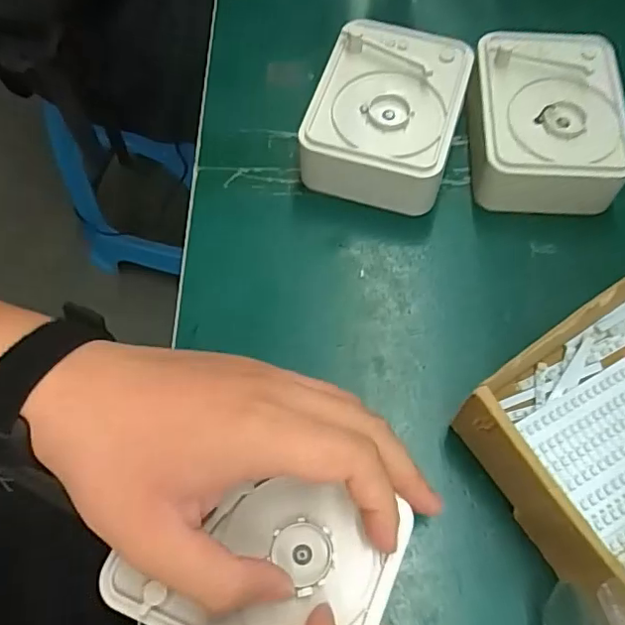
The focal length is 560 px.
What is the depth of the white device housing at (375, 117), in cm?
39.8
